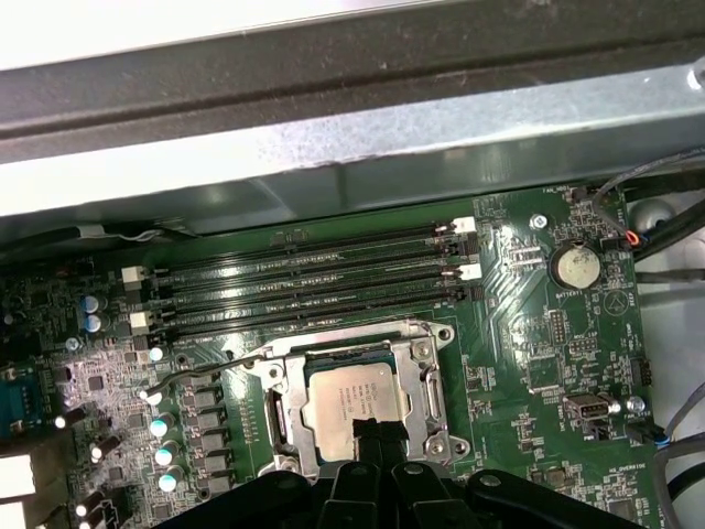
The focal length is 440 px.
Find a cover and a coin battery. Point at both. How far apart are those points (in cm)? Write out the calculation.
Cover: pixel (426, 380), depth ≈ 20.3 cm
Coin battery: pixel (573, 266), depth ≈ 20.2 cm
Gap across the image ≈ 8.7 cm
Depth gap = 20.3 - 20.2 = 0.1 cm
Distance = sqrt(gap across the image^2 + depth gap^2) = sqrt(8.7^2 + 0.1^2) = 8.7 cm
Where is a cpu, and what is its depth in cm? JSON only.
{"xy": [350, 402], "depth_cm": 20.0}
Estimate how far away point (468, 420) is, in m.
0.21
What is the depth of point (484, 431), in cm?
20.9
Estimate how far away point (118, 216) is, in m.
0.16
